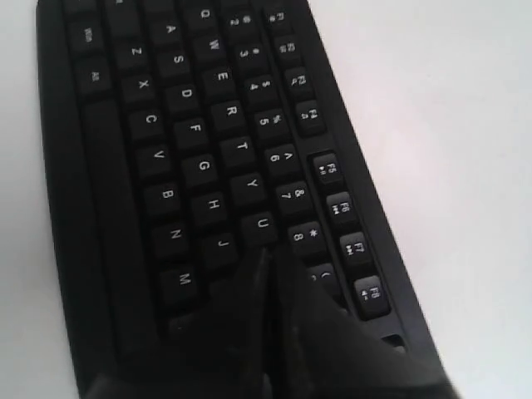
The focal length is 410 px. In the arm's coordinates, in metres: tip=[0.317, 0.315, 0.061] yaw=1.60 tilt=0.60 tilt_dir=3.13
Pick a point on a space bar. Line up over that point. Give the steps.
Space bar: pixel (119, 232)
Spot straight below the gripper: (262, 293)
Offset right in the picture ≈ -0.061 m
Offset up in the picture ≈ 0.025 m
Picture right, in the arm's axes = (cos(yaw), sin(yaw)) = (cos(1.60), sin(1.60)) = (-0.029, 1.000)
Picture up, in the arm's axes = (-sin(yaw), cos(yaw)) = (-1.000, -0.029)
Move = offset right × picture right + offset up × picture up = -0.061 × (-0.029, 1.000) + 0.025 × (-1.000, -0.029) = (-0.023, -0.062) m
Goal = tip + move = (0.317, 0.315) + (-0.023, -0.062) = (0.294, 0.253) m
Distance to move = √((-0.023)² + (-0.062)²) = 0.066 m
Lined up already (within 0.02 m)? 0.066 ≥ 0.02, so no
